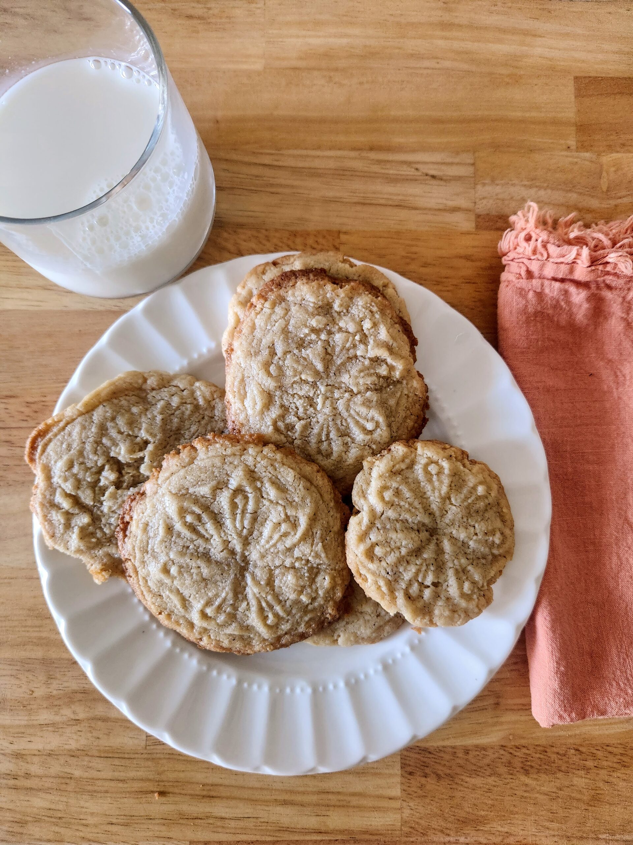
1. does the point at (19, 363) sit further than 200mm away from the lens
(yes/no)
Yes.
2. depth of the white plate
A rough figure will do.
Approximately 319mm.
3. Camera-to-point at (67, 546) range? A rough figure will do.
Approximately 305mm.
4. Could you estimate how far the point at (627, 66) is from the camera? A rough figure will do.
Approximately 361mm.
5. Determine whether the round cookie at (237, 544) is located at a distance greater than 200mm from the camera. (yes/no)
Yes.
